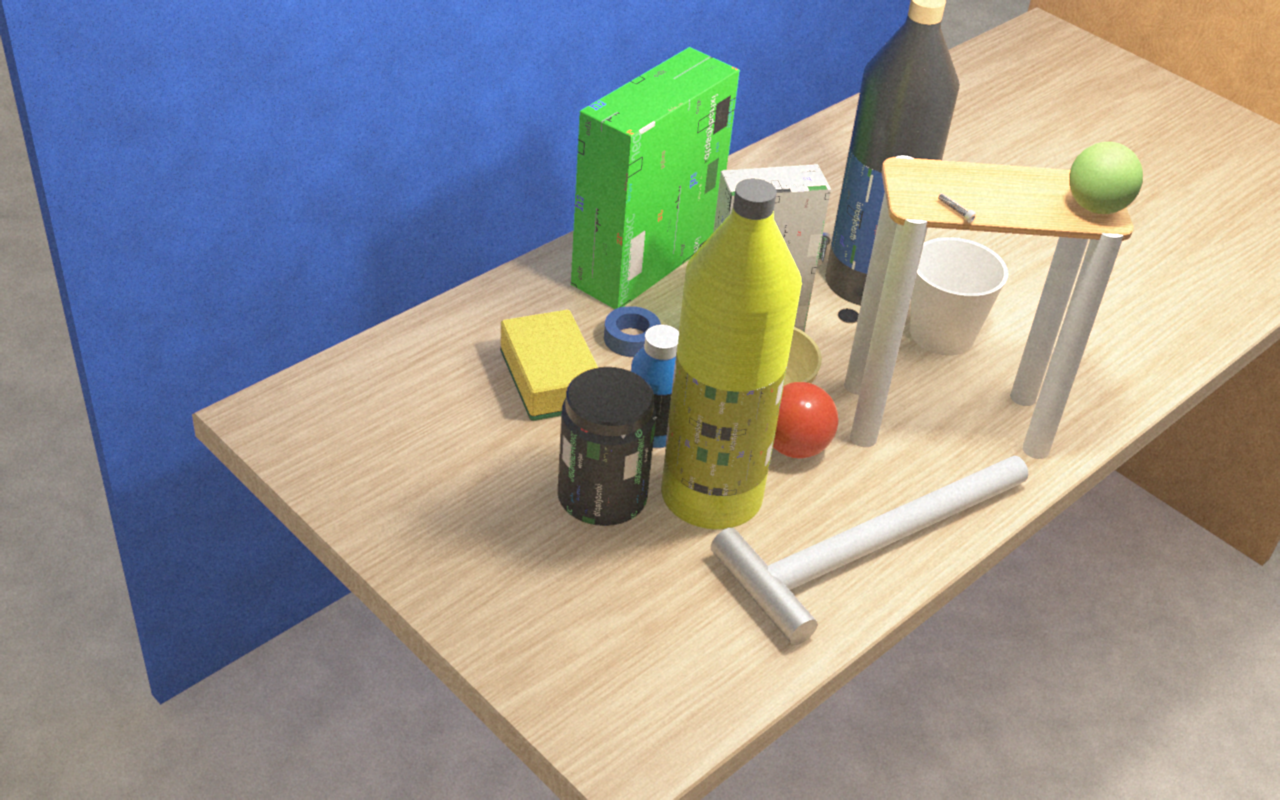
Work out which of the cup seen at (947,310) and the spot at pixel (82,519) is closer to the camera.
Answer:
It's the cup seen at (947,310).
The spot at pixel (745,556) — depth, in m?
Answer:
Roughly 1.23 metres.
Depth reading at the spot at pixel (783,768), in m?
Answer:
It's roughly 1.85 metres from the lens.
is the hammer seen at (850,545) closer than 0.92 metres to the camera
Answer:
no
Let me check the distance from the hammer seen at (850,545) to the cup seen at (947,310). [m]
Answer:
Looks like 0.29 metres.
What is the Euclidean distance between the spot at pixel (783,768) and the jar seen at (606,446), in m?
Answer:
I'd say 0.77 metres.
